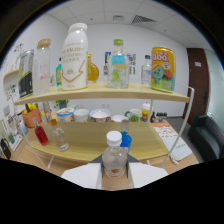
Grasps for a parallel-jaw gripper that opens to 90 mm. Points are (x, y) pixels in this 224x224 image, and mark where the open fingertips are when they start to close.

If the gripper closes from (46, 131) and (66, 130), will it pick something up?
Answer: Yes

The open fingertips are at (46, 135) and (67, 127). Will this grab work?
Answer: Yes

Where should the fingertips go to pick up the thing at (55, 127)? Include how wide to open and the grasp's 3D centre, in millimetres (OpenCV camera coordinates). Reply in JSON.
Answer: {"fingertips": [[46, 133], [66, 128]], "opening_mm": 62, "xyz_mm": [-145, 48, 189]}

